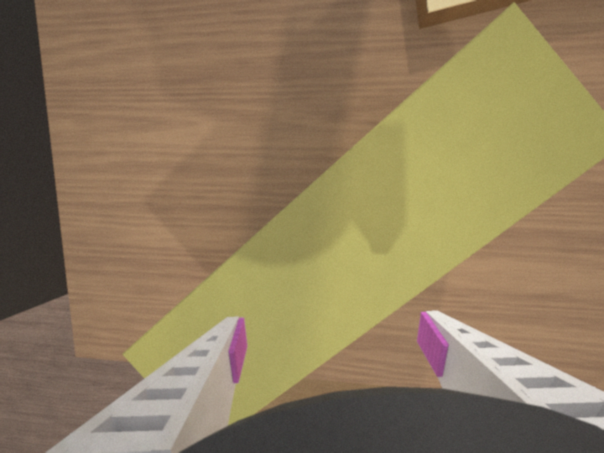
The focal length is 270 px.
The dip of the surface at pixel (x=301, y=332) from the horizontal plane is 0°.
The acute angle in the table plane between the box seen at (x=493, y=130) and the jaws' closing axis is 40°.
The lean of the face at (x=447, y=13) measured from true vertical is 0°.
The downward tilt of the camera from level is 80°.
